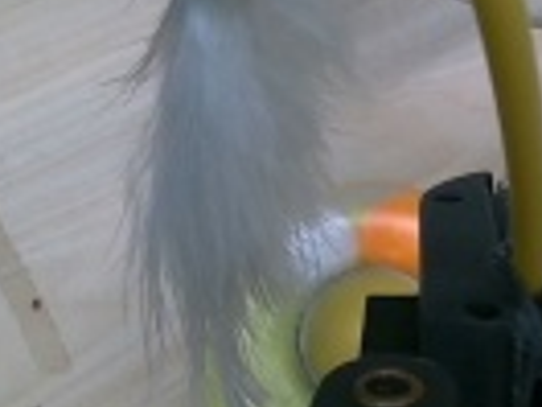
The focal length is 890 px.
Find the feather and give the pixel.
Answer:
(227, 145)

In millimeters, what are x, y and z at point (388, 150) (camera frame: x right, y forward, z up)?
(40, 295, 18)

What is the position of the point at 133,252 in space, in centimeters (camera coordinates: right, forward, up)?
(-4.2, 29.6, -1.6)

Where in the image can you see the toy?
[326,330]

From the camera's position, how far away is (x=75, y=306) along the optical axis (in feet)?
0.962

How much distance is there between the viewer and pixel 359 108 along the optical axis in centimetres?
30.0

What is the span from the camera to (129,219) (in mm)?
298

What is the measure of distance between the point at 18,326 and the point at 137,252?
0.042 meters

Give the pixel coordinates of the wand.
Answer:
[490,22]

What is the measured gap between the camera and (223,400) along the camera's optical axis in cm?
27.5

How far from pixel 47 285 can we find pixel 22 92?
6.6cm

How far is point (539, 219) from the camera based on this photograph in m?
0.089

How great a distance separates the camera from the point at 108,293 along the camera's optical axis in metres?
0.293

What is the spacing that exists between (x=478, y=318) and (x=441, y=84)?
221 mm

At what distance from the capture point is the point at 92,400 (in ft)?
0.937

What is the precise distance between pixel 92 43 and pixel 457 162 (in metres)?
0.129

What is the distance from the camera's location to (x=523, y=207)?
8.8 centimetres
